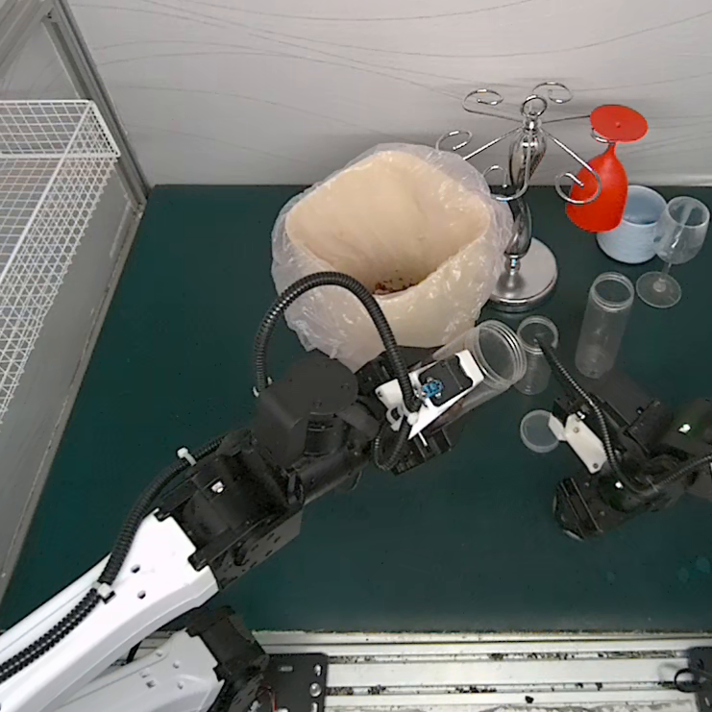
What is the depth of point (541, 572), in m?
0.844
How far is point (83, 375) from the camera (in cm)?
102.6
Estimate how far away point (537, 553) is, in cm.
85.4
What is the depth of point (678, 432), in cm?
61.8
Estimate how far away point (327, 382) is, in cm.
53.4
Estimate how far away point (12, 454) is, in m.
0.899
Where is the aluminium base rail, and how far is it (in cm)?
(599, 687), 76.6 cm
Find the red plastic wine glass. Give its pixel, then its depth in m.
(589, 208), 1.028 m
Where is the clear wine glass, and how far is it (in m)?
(682, 233), 0.996 m
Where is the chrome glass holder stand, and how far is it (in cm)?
(527, 276), 112.5 cm
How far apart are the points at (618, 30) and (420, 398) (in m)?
0.694
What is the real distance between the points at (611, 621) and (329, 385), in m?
0.501
